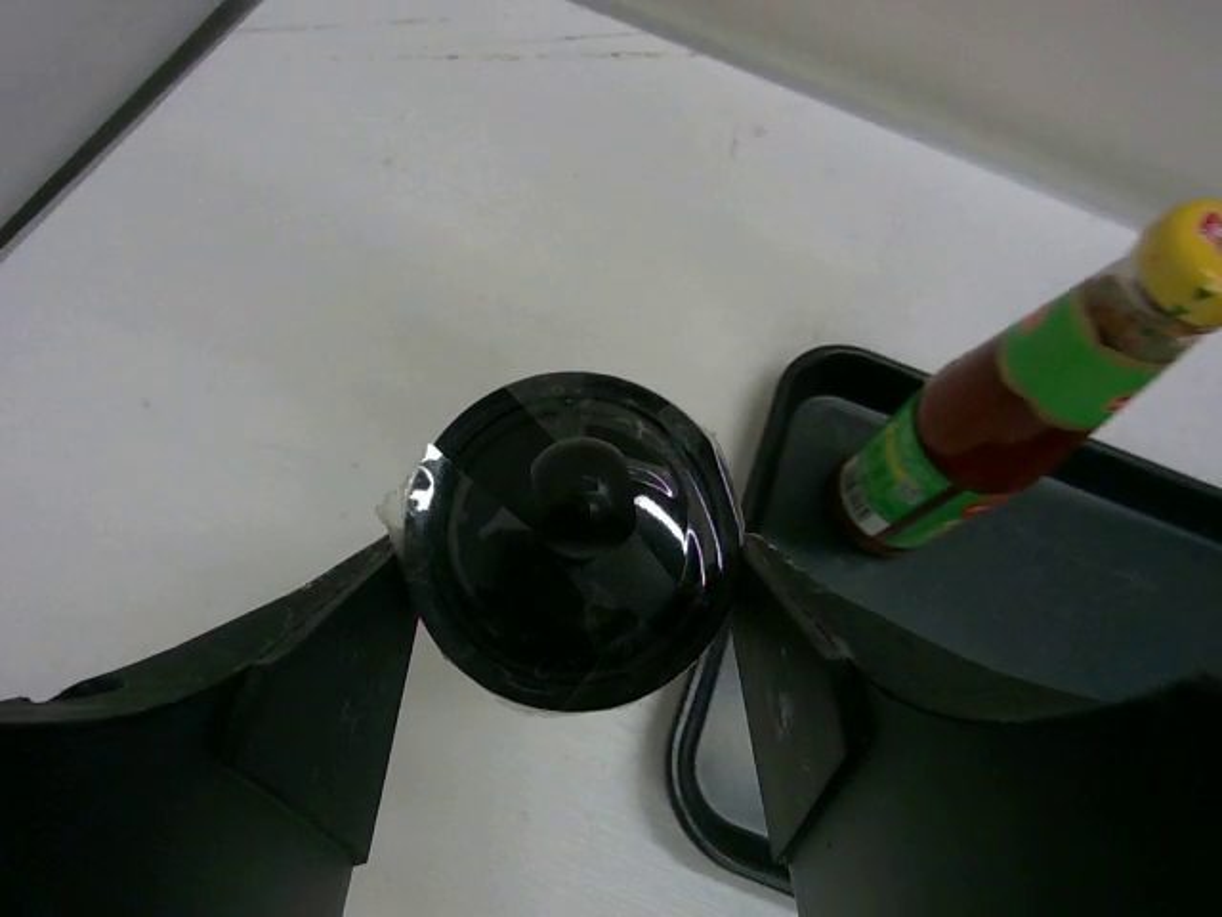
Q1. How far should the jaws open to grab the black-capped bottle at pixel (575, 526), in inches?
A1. roughly 2.3 inches

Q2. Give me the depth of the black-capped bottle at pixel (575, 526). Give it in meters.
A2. roughly 0.112 meters

